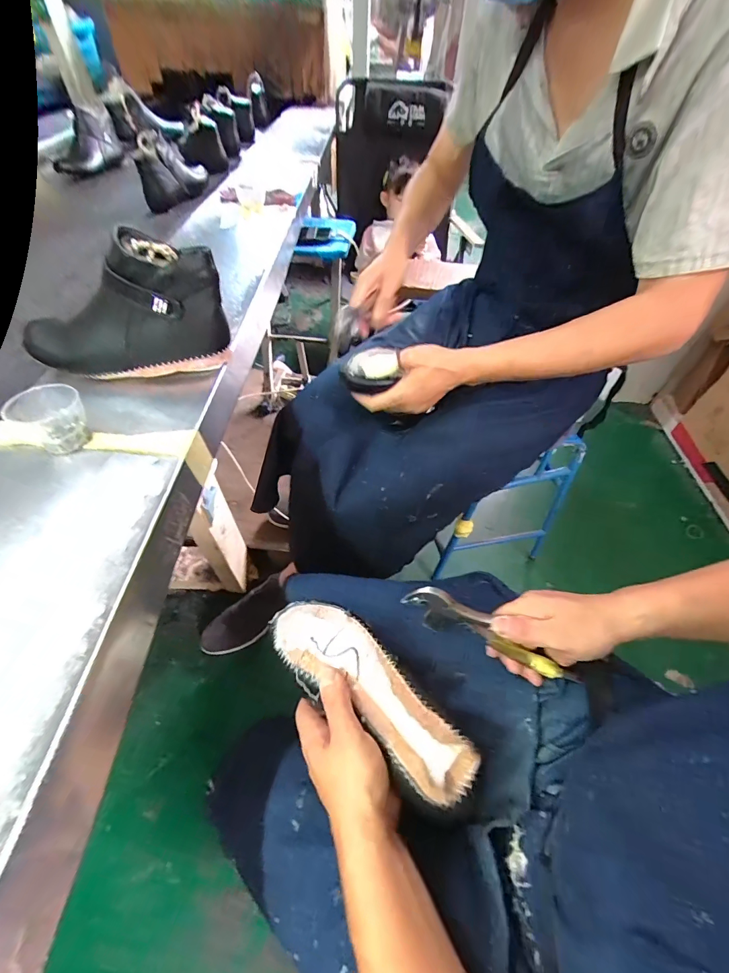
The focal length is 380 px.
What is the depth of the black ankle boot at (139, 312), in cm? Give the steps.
Opposite edges: (22, 331), (229, 329)
Physical size ≈ 24.7 cm
Apparent size = √((229 - 22)² + (331 - 329)²) = 207 px
Depth = focal length · physical size / apparent size = 380 · 24.7 / 207 = 45.3 cm
